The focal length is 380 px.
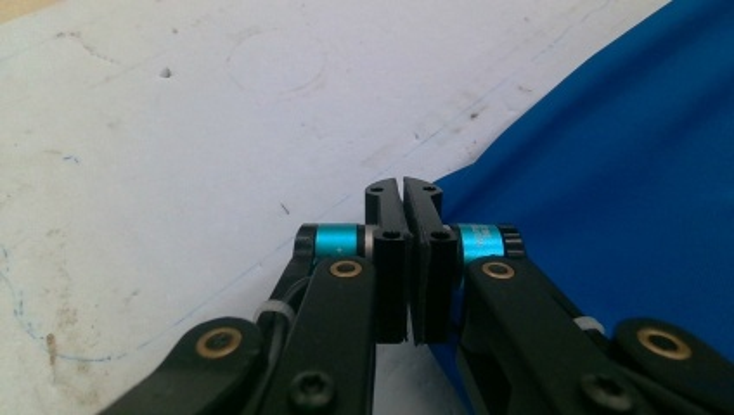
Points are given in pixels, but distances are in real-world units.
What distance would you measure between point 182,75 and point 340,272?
0.526 ft

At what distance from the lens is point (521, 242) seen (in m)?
0.085

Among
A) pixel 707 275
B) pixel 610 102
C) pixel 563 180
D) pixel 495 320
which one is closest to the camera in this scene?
pixel 495 320

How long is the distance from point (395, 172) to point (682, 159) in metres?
0.117

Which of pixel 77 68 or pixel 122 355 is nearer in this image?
pixel 122 355

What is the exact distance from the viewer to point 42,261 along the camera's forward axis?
0.132 metres

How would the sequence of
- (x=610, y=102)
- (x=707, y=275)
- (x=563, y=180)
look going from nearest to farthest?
(x=707, y=275), (x=563, y=180), (x=610, y=102)

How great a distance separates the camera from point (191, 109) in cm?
17.3

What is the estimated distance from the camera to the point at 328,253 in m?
0.086

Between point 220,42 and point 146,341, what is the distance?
15.3cm

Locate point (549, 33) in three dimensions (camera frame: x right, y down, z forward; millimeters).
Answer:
(104, -97, 209)

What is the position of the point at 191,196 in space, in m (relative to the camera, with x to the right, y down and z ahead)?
(-0.069, -0.004, 0.148)

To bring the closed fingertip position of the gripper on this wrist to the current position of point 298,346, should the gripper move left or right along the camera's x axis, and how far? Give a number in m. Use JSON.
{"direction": "left", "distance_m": 0.021}

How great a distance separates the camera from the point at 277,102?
176mm

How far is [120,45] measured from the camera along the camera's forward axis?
196 mm

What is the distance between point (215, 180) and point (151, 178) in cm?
2.6

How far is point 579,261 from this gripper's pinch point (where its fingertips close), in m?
0.059

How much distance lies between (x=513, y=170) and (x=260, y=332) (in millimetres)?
116

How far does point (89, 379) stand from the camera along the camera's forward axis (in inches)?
4.42

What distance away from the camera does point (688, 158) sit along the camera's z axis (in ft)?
0.499

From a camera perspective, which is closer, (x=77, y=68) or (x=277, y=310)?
(x=277, y=310)

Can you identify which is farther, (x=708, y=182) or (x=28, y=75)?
(x=28, y=75)

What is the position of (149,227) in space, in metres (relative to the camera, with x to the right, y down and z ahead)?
(-0.081, 0.008, 0.140)

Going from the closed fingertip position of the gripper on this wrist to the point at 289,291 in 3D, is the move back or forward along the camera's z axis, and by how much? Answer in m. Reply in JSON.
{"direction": "back", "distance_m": 0.037}

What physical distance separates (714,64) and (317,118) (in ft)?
0.630

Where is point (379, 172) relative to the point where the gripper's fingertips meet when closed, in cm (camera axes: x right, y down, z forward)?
(-0.5, -2.1, 4.3)

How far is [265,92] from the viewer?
0.179 meters
